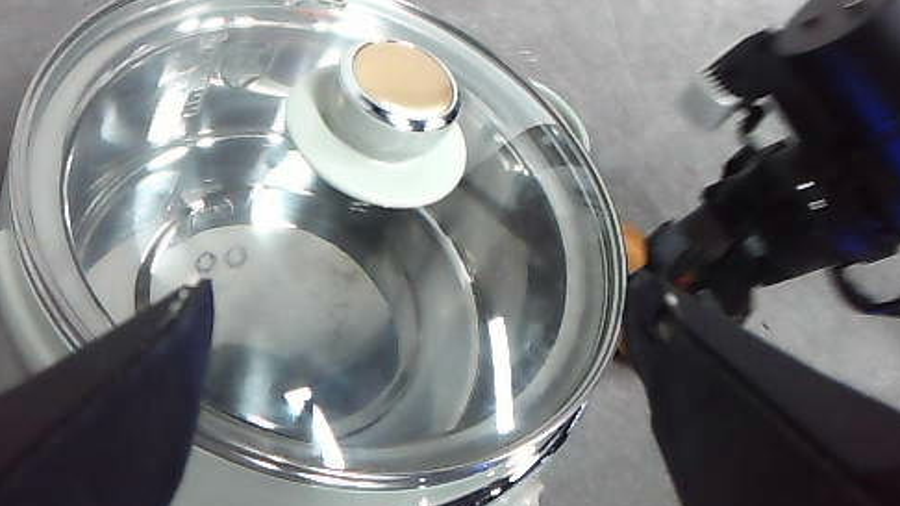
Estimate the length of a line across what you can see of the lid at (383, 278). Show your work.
Physical size ~ 23.1 cm
Edge pixels: (69, 35), (567, 420)
Apparent size = sqrt((567 - 69)**2 + (420 - 35)**2) = 629 px
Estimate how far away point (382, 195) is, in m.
0.29
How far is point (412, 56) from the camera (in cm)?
30.3
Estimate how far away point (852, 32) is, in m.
0.33
